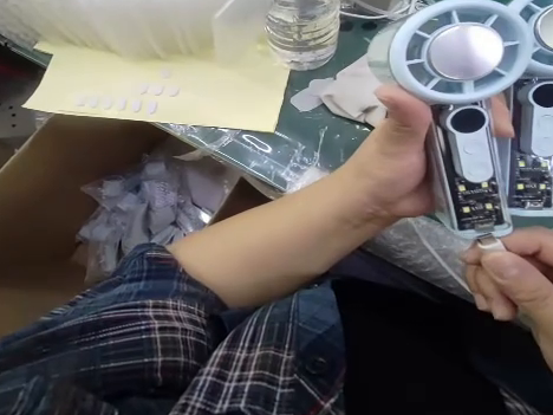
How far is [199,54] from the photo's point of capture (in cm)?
33.4

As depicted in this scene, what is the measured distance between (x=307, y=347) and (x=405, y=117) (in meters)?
0.156

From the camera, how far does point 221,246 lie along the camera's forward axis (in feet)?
0.947

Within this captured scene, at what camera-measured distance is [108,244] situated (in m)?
1.061

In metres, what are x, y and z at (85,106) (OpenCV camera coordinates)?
(-0.199, -0.134, 0.354)

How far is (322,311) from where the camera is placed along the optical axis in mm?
244

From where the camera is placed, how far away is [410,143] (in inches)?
7.21

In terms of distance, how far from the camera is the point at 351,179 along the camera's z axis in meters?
0.227

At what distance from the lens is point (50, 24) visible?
12.32 inches

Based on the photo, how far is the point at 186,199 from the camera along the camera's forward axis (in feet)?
3.532

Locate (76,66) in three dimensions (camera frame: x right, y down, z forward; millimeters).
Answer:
(-224, -201, 362)

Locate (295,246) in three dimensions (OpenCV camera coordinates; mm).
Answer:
(12, 31, 266)

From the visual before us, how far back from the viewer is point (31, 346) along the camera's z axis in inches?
7.43
